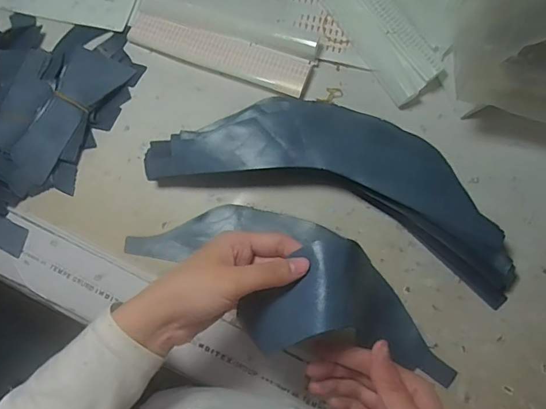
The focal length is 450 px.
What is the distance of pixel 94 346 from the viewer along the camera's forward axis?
29.3 centimetres

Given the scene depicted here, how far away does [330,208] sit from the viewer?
467 mm

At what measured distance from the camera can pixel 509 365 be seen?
0.435 m

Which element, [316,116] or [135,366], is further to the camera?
[316,116]

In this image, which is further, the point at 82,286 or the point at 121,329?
the point at 82,286

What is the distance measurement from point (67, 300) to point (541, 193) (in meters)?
0.494

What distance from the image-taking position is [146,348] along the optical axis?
0.301 metres

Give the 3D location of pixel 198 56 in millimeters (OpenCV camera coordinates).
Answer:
(-83, -164, 503)

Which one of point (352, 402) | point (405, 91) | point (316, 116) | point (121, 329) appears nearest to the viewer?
point (121, 329)

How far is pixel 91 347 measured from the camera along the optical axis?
0.293 meters

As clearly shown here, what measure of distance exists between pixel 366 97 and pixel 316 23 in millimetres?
103

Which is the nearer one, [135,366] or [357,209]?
[135,366]

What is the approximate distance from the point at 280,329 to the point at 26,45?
414 mm

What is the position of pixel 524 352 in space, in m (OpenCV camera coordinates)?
(0.243, 0.143, 0.439)

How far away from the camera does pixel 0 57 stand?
1.536ft

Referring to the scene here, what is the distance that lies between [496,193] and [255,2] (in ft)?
1.121

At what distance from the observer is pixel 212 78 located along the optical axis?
0.504 metres

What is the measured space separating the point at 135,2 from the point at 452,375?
1.692 ft

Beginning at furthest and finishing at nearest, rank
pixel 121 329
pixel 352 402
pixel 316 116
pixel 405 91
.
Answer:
pixel 405 91 > pixel 316 116 > pixel 352 402 > pixel 121 329

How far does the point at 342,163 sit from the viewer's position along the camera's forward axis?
428 mm

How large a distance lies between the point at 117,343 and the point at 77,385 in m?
0.035

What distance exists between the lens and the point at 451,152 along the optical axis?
0.488m

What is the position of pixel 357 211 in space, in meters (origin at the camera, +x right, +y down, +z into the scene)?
(0.087, 0.007, 0.470)
